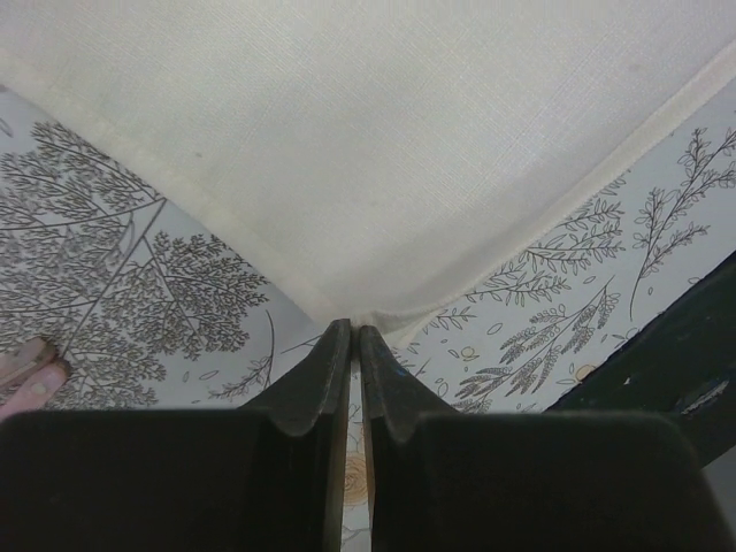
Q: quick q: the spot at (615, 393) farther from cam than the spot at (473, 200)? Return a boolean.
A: true
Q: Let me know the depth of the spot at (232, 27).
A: about 139 millimeters
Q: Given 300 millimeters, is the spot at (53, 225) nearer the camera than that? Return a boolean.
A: true
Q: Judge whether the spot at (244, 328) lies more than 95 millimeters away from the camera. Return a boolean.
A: true
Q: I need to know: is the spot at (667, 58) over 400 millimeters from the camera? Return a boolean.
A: false
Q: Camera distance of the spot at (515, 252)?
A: about 188 millimeters
